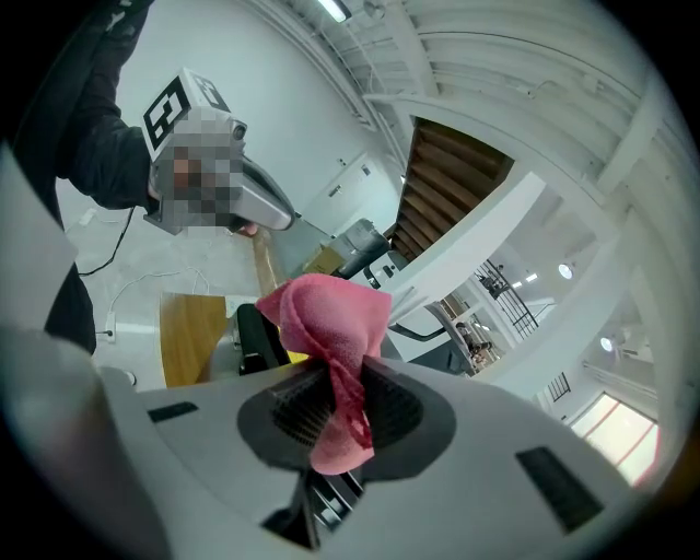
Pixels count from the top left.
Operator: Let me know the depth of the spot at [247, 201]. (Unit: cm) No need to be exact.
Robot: roughly 13 cm
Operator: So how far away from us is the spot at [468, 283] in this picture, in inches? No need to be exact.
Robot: roughly 205 in
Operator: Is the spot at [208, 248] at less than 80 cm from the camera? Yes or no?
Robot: no
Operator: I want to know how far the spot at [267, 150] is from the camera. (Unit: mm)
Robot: roughly 2221 mm
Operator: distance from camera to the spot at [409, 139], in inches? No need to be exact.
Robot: roughly 75 in
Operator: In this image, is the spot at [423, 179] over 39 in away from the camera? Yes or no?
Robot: yes
